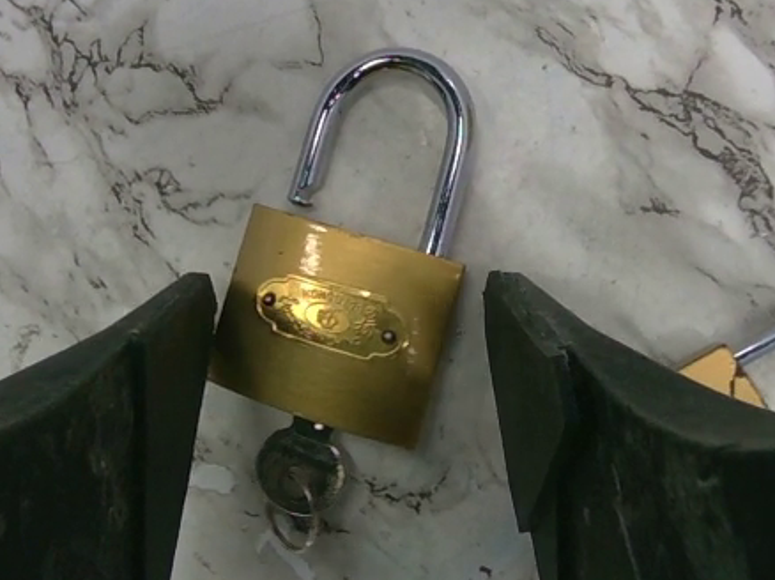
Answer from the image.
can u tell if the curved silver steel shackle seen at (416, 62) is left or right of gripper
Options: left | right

right

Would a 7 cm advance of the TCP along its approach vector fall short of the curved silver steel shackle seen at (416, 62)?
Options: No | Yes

No

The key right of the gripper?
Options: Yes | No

No

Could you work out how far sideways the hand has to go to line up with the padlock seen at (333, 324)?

Left 0.3 cm.

